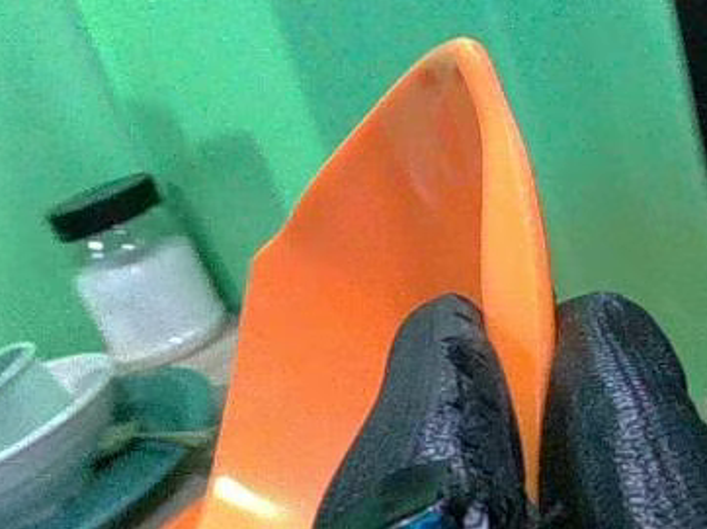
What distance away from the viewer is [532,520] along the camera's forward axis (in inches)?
2.53

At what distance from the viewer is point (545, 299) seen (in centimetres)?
8.2

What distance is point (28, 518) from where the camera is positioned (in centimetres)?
47.9

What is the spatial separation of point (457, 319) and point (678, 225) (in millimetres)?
223

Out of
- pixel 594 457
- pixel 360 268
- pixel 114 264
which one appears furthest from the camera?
pixel 114 264

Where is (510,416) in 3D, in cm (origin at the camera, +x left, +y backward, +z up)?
(-1.4, -7.1, -1.4)

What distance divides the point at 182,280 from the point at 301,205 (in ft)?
1.613

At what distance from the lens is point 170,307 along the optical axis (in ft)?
2.220

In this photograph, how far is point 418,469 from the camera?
2.48 inches

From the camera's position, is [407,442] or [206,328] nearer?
[407,442]

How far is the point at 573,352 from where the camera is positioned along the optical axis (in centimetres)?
7.5

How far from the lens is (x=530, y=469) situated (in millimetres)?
71

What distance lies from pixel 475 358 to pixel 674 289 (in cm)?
24.0

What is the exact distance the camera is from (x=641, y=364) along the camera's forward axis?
0.232ft

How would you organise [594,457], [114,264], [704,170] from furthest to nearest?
1. [114,264]
2. [704,170]
3. [594,457]

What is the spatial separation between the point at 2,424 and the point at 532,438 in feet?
1.547

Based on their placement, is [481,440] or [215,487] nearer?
[481,440]

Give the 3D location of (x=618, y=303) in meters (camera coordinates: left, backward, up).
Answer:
(-0.028, -0.080, -0.004)

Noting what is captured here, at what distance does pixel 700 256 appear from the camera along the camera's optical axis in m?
0.274

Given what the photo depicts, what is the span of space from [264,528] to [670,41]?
198 mm

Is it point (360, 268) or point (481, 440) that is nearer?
point (481, 440)

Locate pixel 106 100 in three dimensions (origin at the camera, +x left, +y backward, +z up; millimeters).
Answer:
(218, -742, 147)

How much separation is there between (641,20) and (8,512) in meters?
0.418
